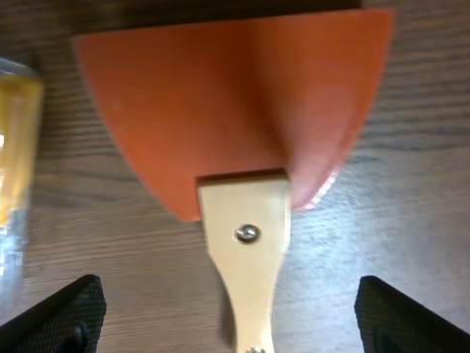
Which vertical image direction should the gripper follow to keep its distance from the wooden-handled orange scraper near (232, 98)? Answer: down
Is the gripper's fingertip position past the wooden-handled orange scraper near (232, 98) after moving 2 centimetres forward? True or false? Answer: False.
